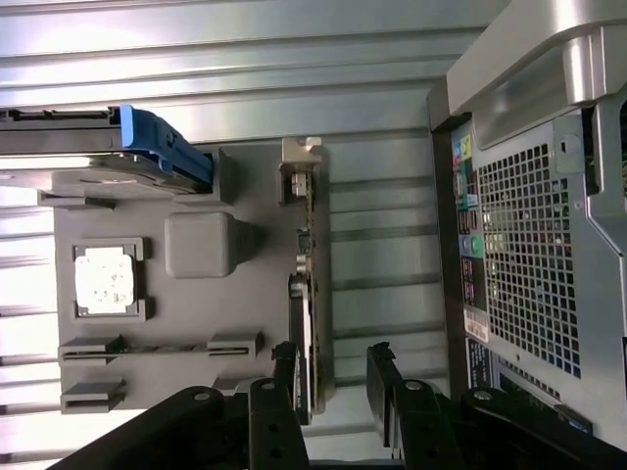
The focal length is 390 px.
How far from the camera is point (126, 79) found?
310mm

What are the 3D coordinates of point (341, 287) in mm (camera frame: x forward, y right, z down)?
(316, 24, 39)

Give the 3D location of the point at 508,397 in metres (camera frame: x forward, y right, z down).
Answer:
(0.102, 0.053, 0.042)

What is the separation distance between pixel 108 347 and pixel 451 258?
267 mm

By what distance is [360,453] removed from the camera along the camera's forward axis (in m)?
0.317

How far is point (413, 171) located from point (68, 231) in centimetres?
28.0

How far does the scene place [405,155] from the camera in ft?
1.028

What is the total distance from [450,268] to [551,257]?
11.2 centimetres

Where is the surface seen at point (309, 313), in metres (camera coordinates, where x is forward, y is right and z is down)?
(0.231, -0.002, 0.044)

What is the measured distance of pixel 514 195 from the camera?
0.219 m

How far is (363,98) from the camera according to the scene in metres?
0.312

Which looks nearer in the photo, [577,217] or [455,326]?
[577,217]

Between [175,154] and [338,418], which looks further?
[338,418]

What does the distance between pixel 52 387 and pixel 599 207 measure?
39.3cm

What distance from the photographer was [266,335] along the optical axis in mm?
309

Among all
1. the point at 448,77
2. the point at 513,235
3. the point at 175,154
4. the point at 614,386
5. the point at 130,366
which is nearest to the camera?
the point at 614,386

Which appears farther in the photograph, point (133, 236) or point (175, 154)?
point (133, 236)

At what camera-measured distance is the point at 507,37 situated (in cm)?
18.2

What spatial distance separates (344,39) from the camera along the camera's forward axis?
31.1 cm

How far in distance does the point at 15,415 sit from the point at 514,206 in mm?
408

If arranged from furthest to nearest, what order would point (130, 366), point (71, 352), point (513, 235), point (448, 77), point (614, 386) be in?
point (130, 366) > point (71, 352) > point (448, 77) > point (513, 235) > point (614, 386)

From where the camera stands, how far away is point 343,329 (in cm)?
31.6

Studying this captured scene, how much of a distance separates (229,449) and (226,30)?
0.311 m
